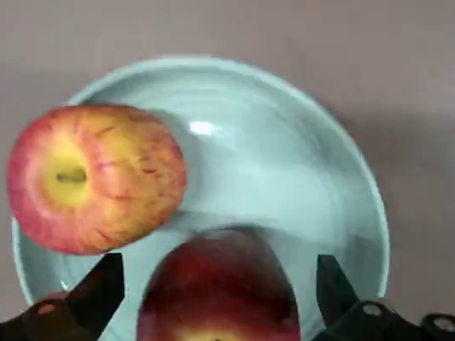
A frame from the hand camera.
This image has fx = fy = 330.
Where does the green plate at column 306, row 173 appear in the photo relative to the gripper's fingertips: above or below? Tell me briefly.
In the photo, the green plate at column 306, row 173 is above the gripper's fingertips.

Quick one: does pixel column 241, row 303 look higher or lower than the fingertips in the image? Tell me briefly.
Pixel column 241, row 303 is lower in the image.

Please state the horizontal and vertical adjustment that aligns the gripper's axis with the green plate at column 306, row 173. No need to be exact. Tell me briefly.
Move 4 centimeters right and 4 centimeters up.

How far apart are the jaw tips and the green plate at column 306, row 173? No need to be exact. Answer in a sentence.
The distance separating the green plate at column 306, row 173 from the fingertips is 6 centimeters.

